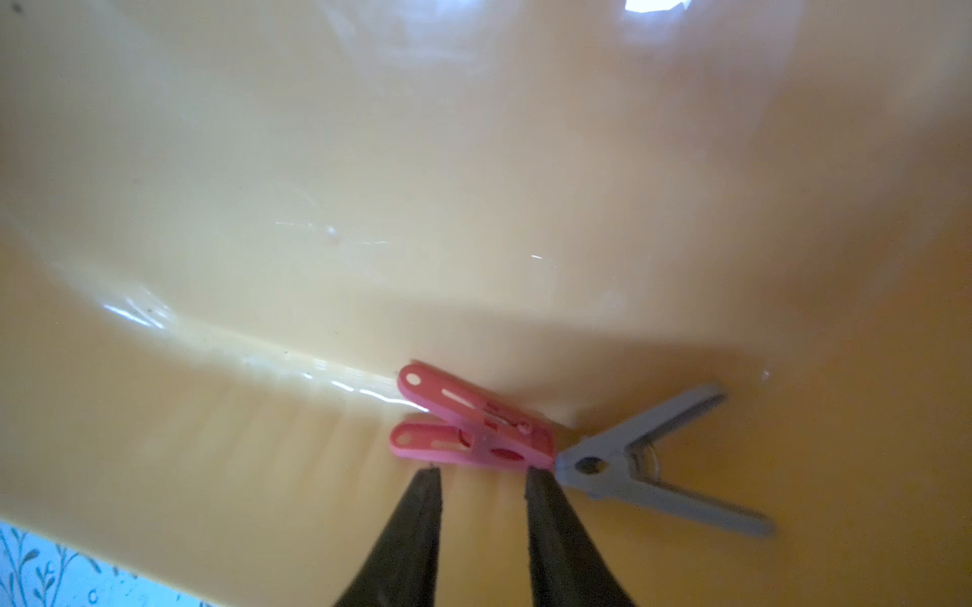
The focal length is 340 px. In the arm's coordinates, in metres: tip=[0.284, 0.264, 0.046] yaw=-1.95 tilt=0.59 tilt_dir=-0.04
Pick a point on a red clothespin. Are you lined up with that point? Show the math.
Red clothespin: at (481, 433)
Going straight down, the gripper lands at: (497, 461)
Offset right in the picture ≈ -0.006 m
Offset up in the picture ≈ 0.009 m
Picture right, in the arm's axes = (cos(yaw), sin(yaw)) = (cos(-1.95), sin(-1.95)) = (-0.370, -0.929)
Picture up, in the arm's axes = (-sin(yaw), cos(yaw)) = (0.929, -0.370)
Move = offset right × picture right + offset up × picture up = -0.006 × (-0.370, -0.929) + 0.009 × (0.929, -0.370) = (0.011, 0.002) m
Goal = tip + move = (0.284, 0.264) + (0.011, 0.002) = (0.295, 0.266) m
Distance to move = √(0.011² + 0.002²) = 0.011 m
Lined up (within 0.02 m)? 0.011 < 0.02, so yes
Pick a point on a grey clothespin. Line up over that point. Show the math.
Grey clothespin: at (602, 466)
Going straight down, the gripper lands at: (497, 461)
Offset right in the picture ≈ 0.034 m
Offset up in the picture ≈ 0.001 m
Picture right, in the arm's axes = (cos(yaw), sin(yaw)) = (cos(-1.95), sin(-1.95)) = (-0.370, -0.929)
Picture up, in the arm's axes = (-sin(yaw), cos(yaw)) = (0.929, -0.370)
Move = offset right × picture right + offset up × picture up = 0.034 × (-0.370, -0.929) + 0.001 × (0.929, -0.370) = (-0.012, -0.032) m
Goal = tip + move = (0.284, 0.264) + (-0.012, -0.032) = (0.272, 0.232) m
Distance to move = √((-0.012)² + (-0.032)²) = 0.034 m
Lined up before moving (within 0.02 m)? 0.034 ≥ 0.02, so no
